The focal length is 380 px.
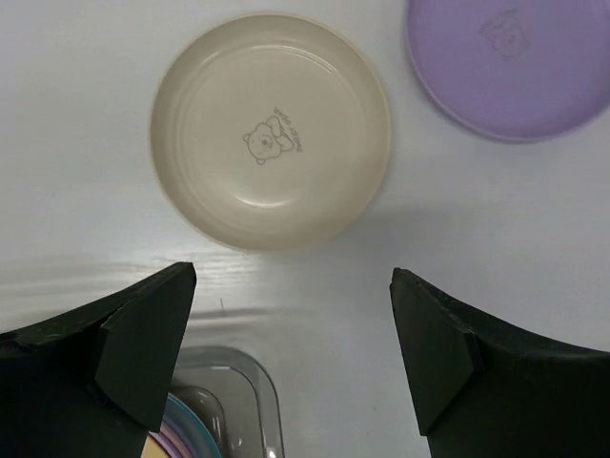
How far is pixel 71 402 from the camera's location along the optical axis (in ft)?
0.240

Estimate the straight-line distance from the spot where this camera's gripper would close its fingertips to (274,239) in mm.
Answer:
182

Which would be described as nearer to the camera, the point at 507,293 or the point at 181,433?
the point at 181,433

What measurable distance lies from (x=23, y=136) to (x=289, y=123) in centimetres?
24.0

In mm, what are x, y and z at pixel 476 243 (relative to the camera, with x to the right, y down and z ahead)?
(153, 10, 333)

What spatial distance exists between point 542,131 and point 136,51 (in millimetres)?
367

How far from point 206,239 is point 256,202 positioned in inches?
2.18

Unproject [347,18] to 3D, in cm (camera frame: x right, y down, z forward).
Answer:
(3.8, -19.3, 33.6)

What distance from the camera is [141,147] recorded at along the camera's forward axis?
0.333 m

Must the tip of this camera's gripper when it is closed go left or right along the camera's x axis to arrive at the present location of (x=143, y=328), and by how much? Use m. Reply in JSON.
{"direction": "left", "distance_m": 0.039}

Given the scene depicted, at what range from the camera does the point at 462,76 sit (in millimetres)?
329

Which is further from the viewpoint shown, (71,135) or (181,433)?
(71,135)

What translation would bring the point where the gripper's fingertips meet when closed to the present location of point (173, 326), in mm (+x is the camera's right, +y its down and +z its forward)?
(-39, 16, -21)

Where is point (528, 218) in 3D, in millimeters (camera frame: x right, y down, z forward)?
(200, -13, 333)

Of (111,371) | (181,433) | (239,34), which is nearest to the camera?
(111,371)

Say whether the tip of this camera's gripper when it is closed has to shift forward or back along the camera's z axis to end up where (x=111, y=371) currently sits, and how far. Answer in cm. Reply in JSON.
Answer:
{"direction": "back", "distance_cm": 6.2}

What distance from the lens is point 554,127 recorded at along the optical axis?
1.060 ft

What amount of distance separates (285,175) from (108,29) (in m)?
0.209

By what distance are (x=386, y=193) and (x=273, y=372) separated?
0.188 metres

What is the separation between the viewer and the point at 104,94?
0.334 metres

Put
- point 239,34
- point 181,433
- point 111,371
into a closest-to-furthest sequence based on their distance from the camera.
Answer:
point 111,371 < point 181,433 < point 239,34

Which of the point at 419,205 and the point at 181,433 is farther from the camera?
the point at 419,205

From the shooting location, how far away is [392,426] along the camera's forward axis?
13.00 inches

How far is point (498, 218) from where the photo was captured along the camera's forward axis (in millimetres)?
333

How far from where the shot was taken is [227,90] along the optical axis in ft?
1.080

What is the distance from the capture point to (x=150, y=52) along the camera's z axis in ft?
1.098

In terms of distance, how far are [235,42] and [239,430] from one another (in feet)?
1.114
